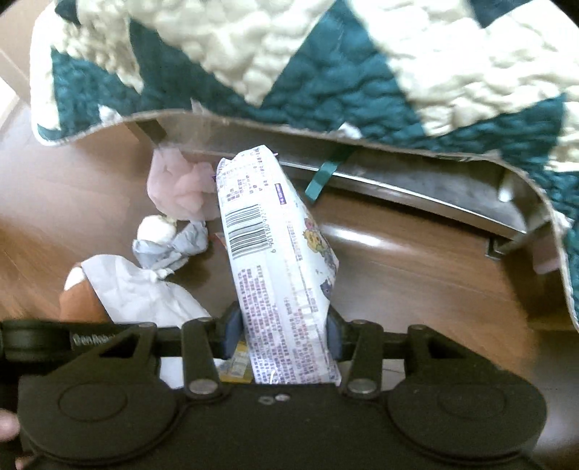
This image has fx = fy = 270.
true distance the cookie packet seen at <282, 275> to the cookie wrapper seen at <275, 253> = 1.1 cm
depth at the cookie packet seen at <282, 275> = 12.4 cm
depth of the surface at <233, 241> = 13.6 cm
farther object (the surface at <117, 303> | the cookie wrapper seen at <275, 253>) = The surface at <117, 303>
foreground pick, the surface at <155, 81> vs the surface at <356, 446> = The surface at <356, 446>
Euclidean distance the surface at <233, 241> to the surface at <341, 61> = 12.4 cm
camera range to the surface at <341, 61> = 13.1 cm
